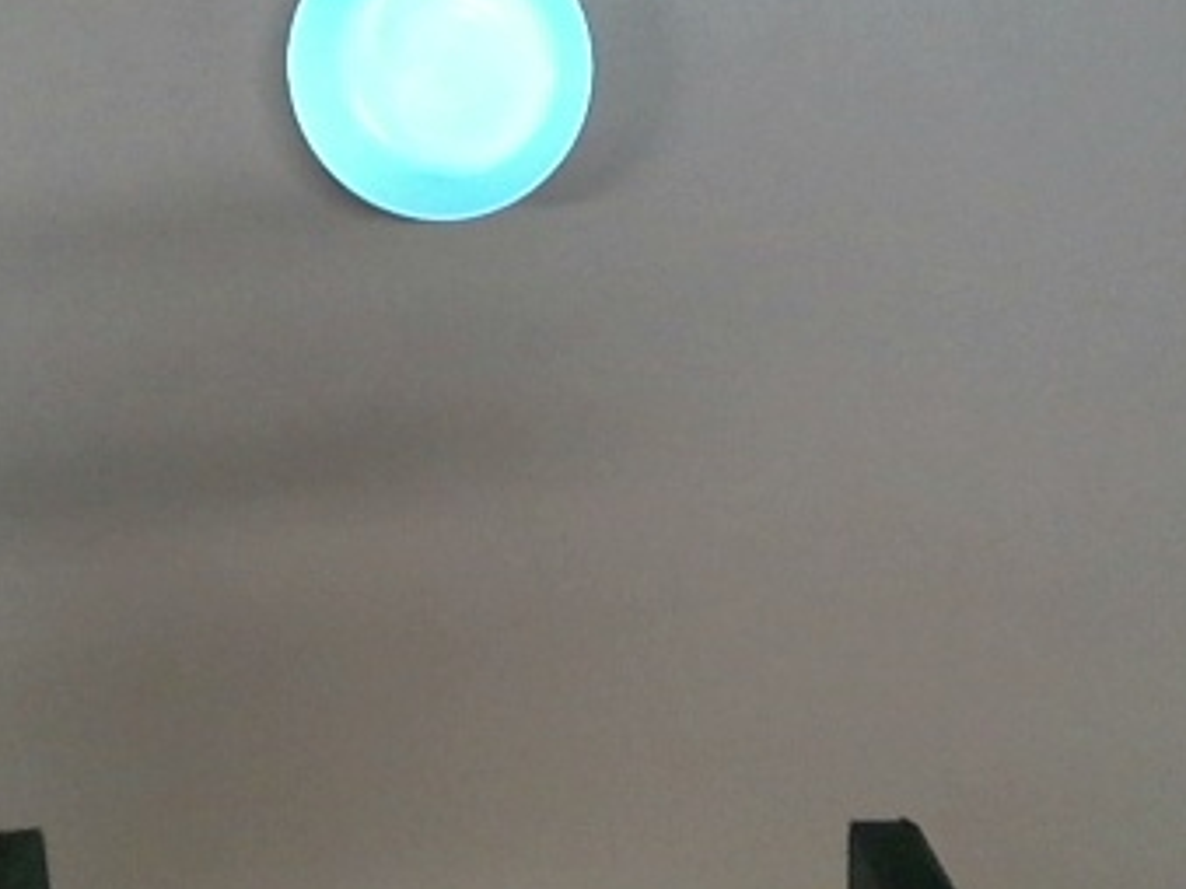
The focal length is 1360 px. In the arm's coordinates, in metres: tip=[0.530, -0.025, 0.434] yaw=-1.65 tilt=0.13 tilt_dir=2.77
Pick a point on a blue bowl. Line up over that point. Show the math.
Blue bowl: pixel (442, 50)
Where the gripper would land: (543, 242)
Offset right in the image ≈ -0.042 m
Offset up in the image ≈ 0.082 m
Image right, in the arm's axes = (cos(yaw), sin(yaw)) = (cos(-1.65), sin(-1.65)) = (-0.079, -0.997)
Image up, in the arm's axes = (-sin(yaw), cos(yaw)) = (0.997, -0.079)
Move = offset right · image right + offset up · image up = -0.042 · (-0.079, -0.997) + 0.082 · (0.997, -0.079) = (0.085, 0.035) m
Goal = tip + move = (0.530, -0.025) + (0.085, 0.035) = (0.615, 0.010) m
Length of the move = √(0.085² + 0.035²) = 0.092 m
Lined up already (within 0.02 m)? 0.092 ≥ 0.02, so no
